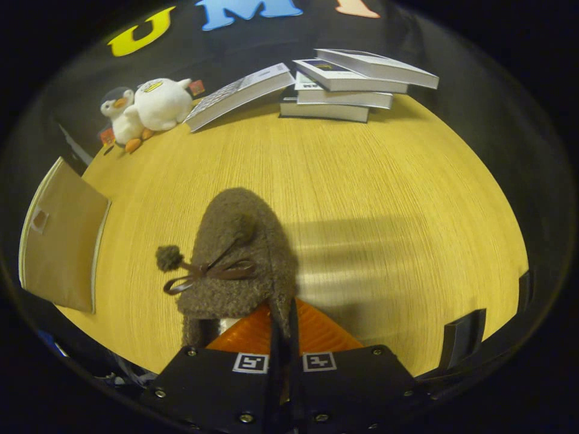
Prompt: what is distance of the table at (375, 181) to the camera
a) 38 cm
b) 24 cm
Response: b

Prompt: Which is nearer in depth, pixel (178, 318) or pixel (414, 149)?
a) pixel (414, 149)
b) pixel (178, 318)
Response: b

Prompt: distance camera pixel (276, 135)
a) 31 cm
b) 62 cm
Response: a

Prompt: Please tell me the depth of pixel (286, 199) as seen from the camera.
a) 25 cm
b) 51 cm
c) 218 cm
d) 105 cm
Response: a

Prompt: How much is the distance from the table at (375, 181) to pixel (120, 172)?
a) 105 cm
b) 192 cm
c) 58 cm
Response: c

Prompt: depth of pixel (403, 281)
a) 18 cm
b) 9 cm
Response: a

